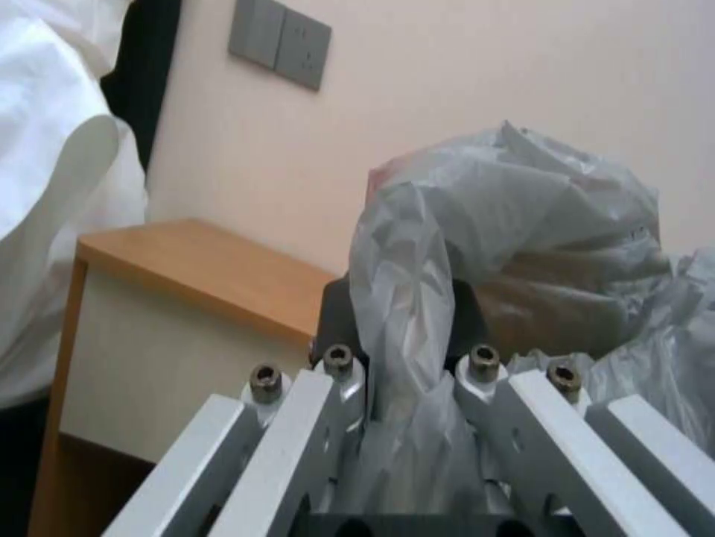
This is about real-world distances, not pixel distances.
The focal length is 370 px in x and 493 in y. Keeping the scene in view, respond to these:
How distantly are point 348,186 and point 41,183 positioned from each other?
557 millimetres

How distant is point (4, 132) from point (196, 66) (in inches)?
22.04

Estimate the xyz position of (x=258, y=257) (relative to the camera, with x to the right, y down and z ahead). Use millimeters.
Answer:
(-161, -13, 589)

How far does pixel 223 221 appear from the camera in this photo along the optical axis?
2.262 feet

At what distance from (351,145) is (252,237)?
9.00 inches

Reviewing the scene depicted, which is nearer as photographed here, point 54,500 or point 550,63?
point 54,500

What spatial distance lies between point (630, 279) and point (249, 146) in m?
0.649

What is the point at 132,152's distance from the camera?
1.959 ft

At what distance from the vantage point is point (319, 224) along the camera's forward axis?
2.303ft

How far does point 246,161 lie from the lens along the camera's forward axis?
0.681 m

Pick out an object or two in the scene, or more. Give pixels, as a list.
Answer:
- bag (406, 299)

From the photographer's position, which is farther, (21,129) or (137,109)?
(137,109)

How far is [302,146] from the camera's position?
684 millimetres

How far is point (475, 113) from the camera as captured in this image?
0.695 metres

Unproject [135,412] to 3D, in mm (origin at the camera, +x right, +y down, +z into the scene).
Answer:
(-238, 115, 386)

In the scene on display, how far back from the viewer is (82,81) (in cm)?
17.7

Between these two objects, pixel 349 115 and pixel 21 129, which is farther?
pixel 349 115

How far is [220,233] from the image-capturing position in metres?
0.640
